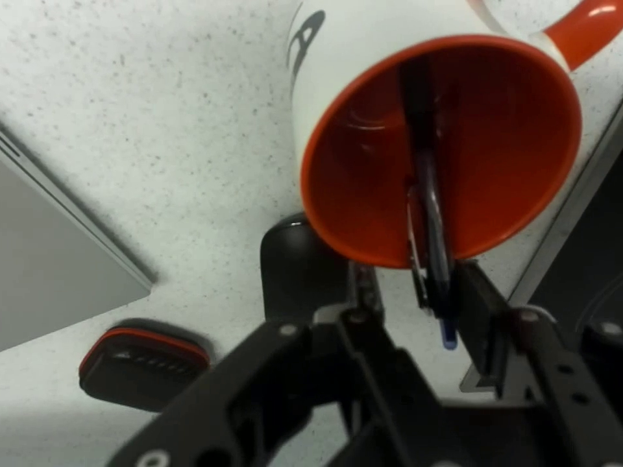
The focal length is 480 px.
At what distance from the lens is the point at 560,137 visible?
0.14m

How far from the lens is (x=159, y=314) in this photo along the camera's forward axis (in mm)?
327

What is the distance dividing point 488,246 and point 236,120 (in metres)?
0.13

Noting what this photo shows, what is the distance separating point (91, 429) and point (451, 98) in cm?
41.2

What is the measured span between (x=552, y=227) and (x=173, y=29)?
9.82 inches

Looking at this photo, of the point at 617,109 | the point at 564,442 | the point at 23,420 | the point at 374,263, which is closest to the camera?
the point at 564,442

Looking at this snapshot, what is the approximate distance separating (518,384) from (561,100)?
7.7 cm

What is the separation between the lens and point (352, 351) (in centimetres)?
10.9

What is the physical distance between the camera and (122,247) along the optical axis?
0.28 meters

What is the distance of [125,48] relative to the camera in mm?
205

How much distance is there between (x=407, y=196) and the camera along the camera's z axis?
174 mm

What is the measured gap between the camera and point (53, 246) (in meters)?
0.25

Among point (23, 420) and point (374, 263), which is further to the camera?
point (23, 420)

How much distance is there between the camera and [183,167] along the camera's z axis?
24.9cm

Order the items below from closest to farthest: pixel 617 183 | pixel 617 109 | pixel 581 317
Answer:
1. pixel 617 109
2. pixel 617 183
3. pixel 581 317

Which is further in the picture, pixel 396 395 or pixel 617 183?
pixel 617 183

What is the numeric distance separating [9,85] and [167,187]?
0.08m

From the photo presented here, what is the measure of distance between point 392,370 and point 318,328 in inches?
1.42

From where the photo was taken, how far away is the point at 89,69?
0.21 meters

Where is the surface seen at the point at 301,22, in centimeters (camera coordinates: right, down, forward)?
(-0.4, -7.9, 17.9)

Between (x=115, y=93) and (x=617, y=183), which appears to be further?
(x=617, y=183)

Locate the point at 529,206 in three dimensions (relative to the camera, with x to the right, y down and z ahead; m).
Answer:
(0.072, -0.009, 0.155)

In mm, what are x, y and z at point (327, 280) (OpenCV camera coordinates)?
(9, 28, 282)
